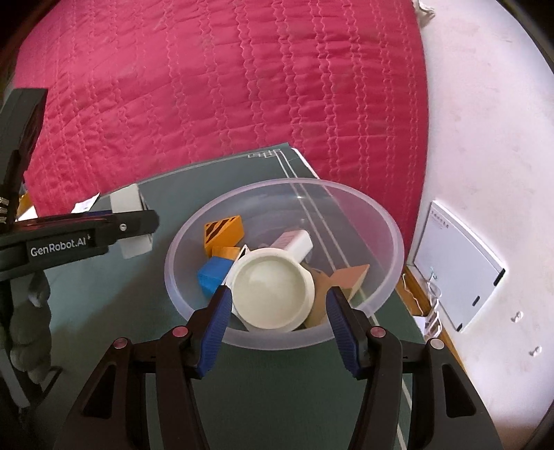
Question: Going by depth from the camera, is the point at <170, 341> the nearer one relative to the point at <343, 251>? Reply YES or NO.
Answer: YES

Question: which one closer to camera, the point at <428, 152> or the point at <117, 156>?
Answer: point at <117, 156>

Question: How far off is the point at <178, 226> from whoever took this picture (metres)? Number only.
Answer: 0.298

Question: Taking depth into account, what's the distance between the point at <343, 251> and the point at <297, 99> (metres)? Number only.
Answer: 0.473

